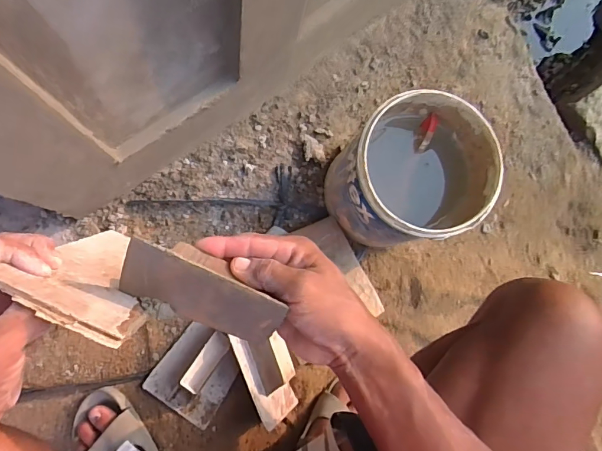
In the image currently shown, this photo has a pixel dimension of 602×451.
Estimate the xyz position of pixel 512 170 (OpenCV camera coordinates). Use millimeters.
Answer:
(374, -98, 802)

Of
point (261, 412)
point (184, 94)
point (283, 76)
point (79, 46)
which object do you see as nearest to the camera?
point (79, 46)

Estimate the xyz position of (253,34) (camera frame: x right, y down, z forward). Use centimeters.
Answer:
(-4.8, -19.1, 43.1)

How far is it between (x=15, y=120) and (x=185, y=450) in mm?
468

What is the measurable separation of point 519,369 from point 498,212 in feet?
1.549

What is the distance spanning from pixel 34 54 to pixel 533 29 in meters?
1.378

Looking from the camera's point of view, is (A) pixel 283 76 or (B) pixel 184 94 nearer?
(B) pixel 184 94

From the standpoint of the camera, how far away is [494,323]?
40.1 centimetres

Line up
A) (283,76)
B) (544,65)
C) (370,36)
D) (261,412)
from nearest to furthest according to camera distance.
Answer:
(261,412) → (283,76) → (370,36) → (544,65)

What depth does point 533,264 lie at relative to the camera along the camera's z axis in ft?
2.706

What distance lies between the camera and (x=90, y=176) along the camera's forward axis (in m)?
0.472

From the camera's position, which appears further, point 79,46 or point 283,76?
point 283,76

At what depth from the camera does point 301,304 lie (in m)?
0.296

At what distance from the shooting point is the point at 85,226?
1.920 feet

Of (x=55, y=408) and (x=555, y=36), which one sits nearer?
(x=55, y=408)

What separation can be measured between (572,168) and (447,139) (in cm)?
36.8

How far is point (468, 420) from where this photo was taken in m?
0.388

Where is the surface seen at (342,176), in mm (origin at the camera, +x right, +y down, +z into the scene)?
(55, -66, 588)

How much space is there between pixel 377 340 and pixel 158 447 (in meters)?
0.416

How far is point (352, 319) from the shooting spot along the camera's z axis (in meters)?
0.305

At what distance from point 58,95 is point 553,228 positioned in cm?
85.3

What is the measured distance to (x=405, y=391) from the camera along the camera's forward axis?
322 millimetres

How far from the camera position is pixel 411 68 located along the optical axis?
731 mm
